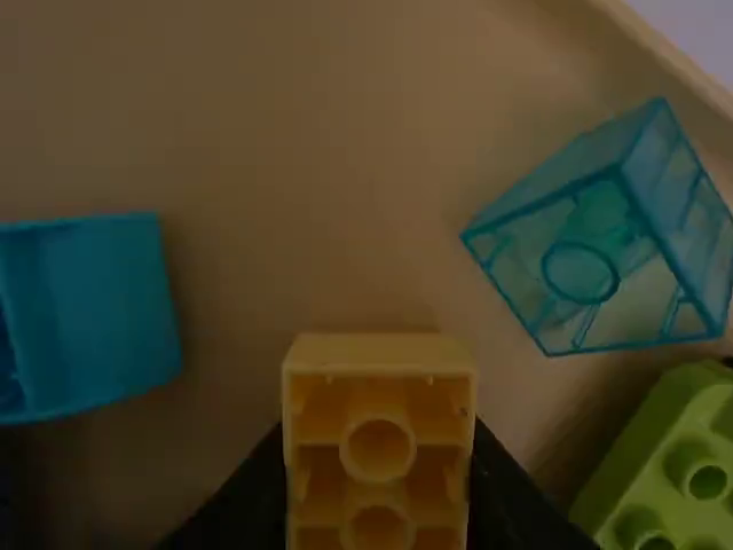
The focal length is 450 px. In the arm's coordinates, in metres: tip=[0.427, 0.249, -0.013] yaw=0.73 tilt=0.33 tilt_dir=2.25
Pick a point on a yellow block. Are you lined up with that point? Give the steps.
Yellow block: at (378, 440)
Going straight down, the gripper lands at: (378, 441)
Gap right in the picture ≈ -0.001 m
Gap up in the picture ≈ 0.010 m
Picture right, in the arm's axes = (cos(yaw), sin(yaw)) = (cos(0.73), sin(0.73)) = (0.745, 0.667)
Picture up, in the arm's axes = (-sin(yaw), cos(yaw)) = (-0.667, 0.745)
Move = gap right × picture right + gap up × picture up = -0.001 × (0.745, 0.667) + 0.010 × (-0.667, 0.745) = (-0.007, 0.007) m
Goal = tip + move = (0.427, 0.249) + (-0.007, 0.007) = (0.420, 0.256) m
Distance to move = √((-0.007)² + 0.007²) = 0.010 m
Lined up (within 0.02 m)? 0.010 < 0.02, so yes
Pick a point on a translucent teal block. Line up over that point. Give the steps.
Translucent teal block: at (607, 245)
Going straight down, the gripper lands at: (378, 441)
Gap right in the picture ≈ 0.039 m
Gap up in the picture ≈ 0.043 m
Picture right, in the arm's axes = (cos(yaw), sin(yaw)) = (cos(0.73), sin(0.73)) = (0.745, 0.667)
Picture up, in the arm's axes = (-sin(yaw), cos(yaw)) = (-0.667, 0.745)
Move = gap right × picture right + gap up × picture up = 0.039 × (0.745, 0.667) + 0.043 × (-0.667, 0.745) = (0.000, 0.058) m
Goal = tip + move = (0.427, 0.249) + (0.000, 0.058) = (0.427, 0.307) m
Distance to move = √(0.000² + 0.058²) = 0.058 m
Lined up before moving (within 0.02 m)? 0.058 ≥ 0.02, so no
